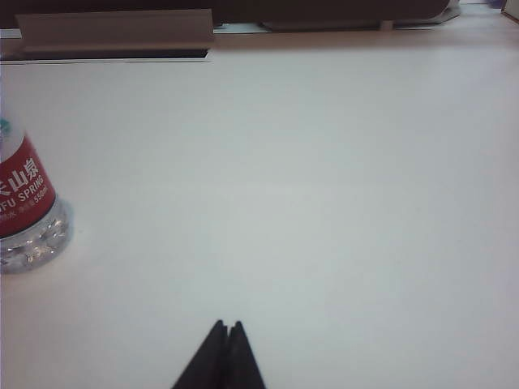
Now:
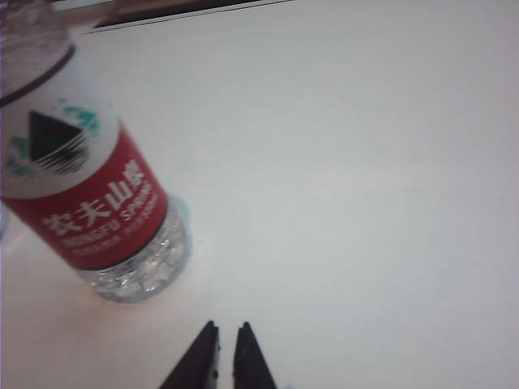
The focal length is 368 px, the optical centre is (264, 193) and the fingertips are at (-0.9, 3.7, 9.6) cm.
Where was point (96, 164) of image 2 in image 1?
[6, 155]
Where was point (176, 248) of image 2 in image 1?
[58, 234]
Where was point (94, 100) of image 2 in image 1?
[9, 113]
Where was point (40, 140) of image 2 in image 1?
out of view
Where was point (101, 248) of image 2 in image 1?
out of view
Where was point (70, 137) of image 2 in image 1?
out of view
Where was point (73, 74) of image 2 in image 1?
out of view
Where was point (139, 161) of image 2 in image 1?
[36, 161]
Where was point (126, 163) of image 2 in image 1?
[26, 159]
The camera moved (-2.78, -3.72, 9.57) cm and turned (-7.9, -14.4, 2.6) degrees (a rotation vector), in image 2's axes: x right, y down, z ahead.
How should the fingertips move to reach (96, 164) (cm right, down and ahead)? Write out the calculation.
Match in image 1: (6, 155)
Lens distortion: small
Corrected for the turn = (6, 155) rotated by (7.9, 14.4, -2.6) degrees = (120, 119)
Parallax in y = 119 − 164 = -45 px
Pixels from centre = 119 − 193 = -74 px
Depth = (focal length × move down − pixels from centre × move ahead) / parallax = (368 × (-3.72) − (-74) × 9.57) / (-45) = (-1368.96 − (-708.18)) / (-45) = -660.78 / (-45) = 14.7 cm
Right of the camera = (x − centre x) × depth / focal length = (96 − 264) × 14.7 / 368 = -6.7 cm
Down from the camera = (y − centre y) × depth / focal length = (164 − 193) × 14.7 / 368 = -1.2 cm
Offset = (right, down, depth) − fingertips = (-6.7, -1.2, 14.7) − (-0.9, 3.7, 9.6) = (-5.8, -4.9, 5.1) cm
If I closed now, would that point be between the fingertips? no
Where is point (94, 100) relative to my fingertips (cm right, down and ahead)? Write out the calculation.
Match in image 1: (9, 113)
Lens distortion: small
Corrected for the turn = (9, 113) rotated by (7.9, 14.4, -2.6) degrees = (118, 81)
Parallax in x = 118 − 94 = 24 px
Pixels from centre = 118 − 264 = -146 px
Depth = (focal length × move right − pixels from centre × move ahead) / parallax = (368 × (-2.78) − (-146) × 9.57) / 24 = (-1023.04 − (-1397.22)) / 24 = 374.18 / 24 = 15.6 cm
Right of the camera = (x − centre x) × depth / focal length = (94 − 264) × 15.6 / 368 = -7.2 cm
Down from the camera = (y − centre y) × depth / focal length = (100 − 193) × 15.6 / 368 = -3.9 cm
Offset = (right, down, depth) − fingertips = (-7.2, -3.9, 15.6) − (-0.9, 3.7, 9.6) = (-6.3, -7.6, 6.0) cm
If I closed now, would that point be between the fingertips? no
